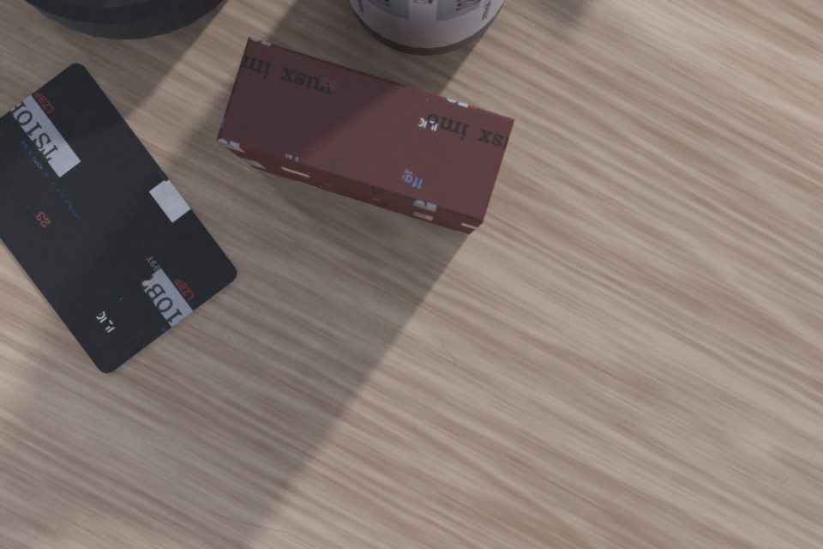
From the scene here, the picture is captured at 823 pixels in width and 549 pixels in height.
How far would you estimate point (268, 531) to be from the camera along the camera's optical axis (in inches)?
17.64

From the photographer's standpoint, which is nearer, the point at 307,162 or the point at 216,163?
the point at 307,162

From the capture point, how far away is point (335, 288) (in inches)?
17.67

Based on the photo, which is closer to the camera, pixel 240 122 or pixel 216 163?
pixel 240 122

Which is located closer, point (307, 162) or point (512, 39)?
point (307, 162)

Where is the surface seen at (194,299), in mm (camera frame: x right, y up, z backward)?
(-69, -8, -448)

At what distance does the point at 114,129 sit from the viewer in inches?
17.65

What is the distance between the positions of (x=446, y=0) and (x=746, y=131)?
5.21 inches

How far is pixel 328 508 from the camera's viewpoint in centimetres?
44.8

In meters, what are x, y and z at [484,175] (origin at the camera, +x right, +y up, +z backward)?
(0.019, 0.025, -0.362)

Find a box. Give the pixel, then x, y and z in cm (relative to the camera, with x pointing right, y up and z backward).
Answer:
(364, 136), at (-1.2, 3.5, -36.2)

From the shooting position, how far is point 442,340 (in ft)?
1.472

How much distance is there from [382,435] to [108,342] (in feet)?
0.302

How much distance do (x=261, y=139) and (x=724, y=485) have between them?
19.2 centimetres

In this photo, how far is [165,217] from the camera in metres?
0.448

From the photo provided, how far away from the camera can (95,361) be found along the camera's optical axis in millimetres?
448

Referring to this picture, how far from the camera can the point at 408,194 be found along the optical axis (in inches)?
14.24
